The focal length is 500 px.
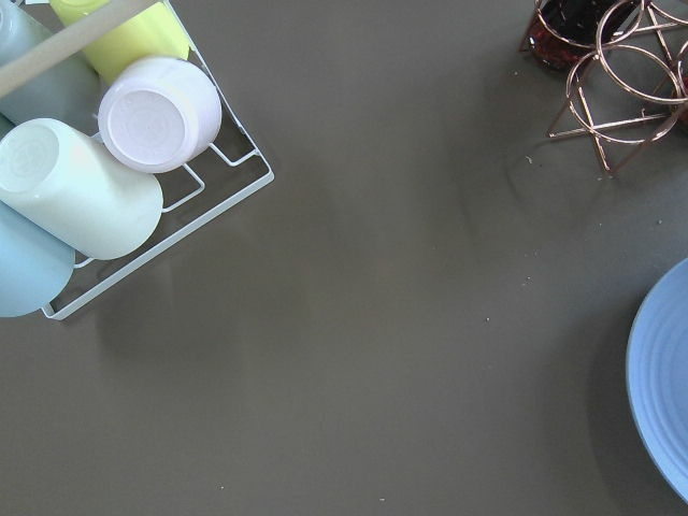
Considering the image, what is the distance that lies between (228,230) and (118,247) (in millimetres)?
113

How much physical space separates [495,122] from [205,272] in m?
0.288

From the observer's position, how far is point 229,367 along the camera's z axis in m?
0.411

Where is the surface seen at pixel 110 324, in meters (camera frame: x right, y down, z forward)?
(-0.200, 0.054, 0.426)

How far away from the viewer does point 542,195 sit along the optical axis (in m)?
0.429

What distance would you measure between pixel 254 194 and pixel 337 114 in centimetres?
10.6

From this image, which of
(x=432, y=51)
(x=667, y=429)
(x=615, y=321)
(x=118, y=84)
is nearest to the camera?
(x=118, y=84)

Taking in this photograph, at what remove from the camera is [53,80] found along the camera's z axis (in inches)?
13.86

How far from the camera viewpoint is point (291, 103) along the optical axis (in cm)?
46.5

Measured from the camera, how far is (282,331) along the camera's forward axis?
0.415 metres

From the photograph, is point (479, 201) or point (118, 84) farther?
point (479, 201)

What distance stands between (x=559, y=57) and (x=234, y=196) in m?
0.306

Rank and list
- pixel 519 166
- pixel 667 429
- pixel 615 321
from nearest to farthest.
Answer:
pixel 667 429 → pixel 615 321 → pixel 519 166

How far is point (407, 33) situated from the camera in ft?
1.559

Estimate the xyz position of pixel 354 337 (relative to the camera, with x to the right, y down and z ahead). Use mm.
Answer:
(8, 62, 410)

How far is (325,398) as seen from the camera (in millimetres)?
400

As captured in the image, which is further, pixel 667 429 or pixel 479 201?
pixel 479 201

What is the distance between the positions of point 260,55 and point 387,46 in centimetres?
12.1

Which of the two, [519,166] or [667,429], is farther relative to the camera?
[519,166]

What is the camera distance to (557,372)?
393 millimetres

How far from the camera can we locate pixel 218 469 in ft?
1.286

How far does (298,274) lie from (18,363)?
0.249 meters

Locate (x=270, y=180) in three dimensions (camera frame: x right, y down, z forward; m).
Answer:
(-0.066, -0.072, 0.446)
